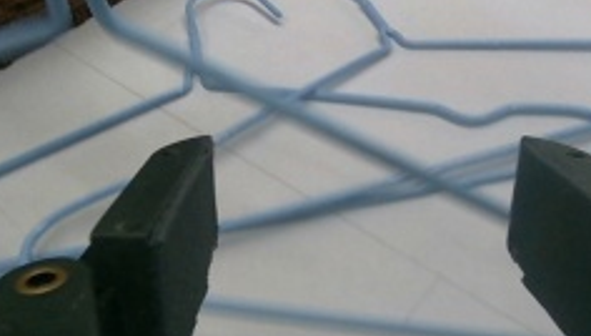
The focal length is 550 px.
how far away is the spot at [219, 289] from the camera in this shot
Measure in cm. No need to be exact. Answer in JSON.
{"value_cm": 22}
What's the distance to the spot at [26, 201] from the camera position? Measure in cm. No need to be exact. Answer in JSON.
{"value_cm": 26}
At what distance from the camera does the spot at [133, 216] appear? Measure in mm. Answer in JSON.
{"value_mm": 75}
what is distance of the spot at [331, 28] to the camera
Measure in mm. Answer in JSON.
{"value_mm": 334}
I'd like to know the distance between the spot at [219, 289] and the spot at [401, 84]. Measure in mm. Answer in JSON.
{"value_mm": 148}
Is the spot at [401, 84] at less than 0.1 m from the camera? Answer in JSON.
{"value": false}
